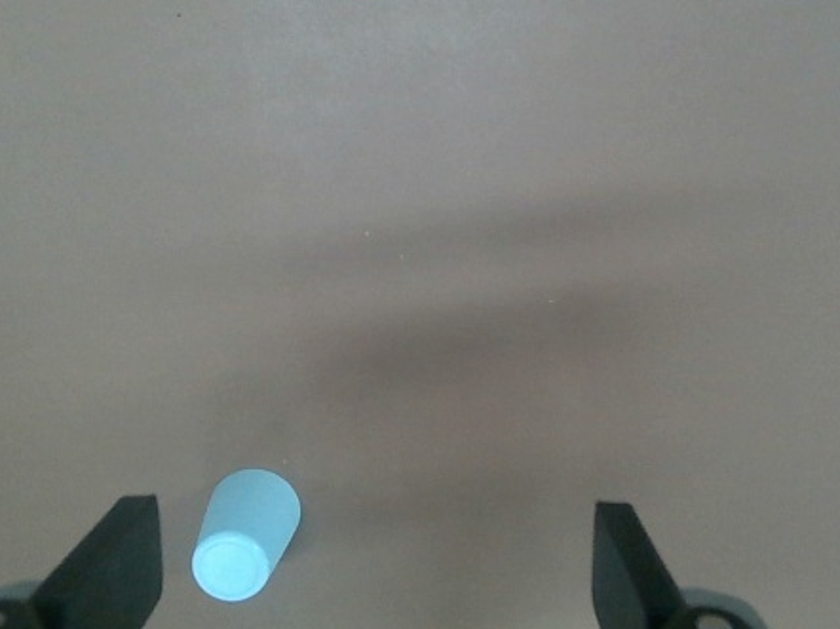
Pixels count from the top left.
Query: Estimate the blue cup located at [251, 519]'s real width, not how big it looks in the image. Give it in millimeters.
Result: 65 millimeters
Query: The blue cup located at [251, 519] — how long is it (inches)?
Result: I'd guess 4.0 inches.
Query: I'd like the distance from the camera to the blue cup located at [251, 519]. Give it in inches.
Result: It's 21.5 inches away.
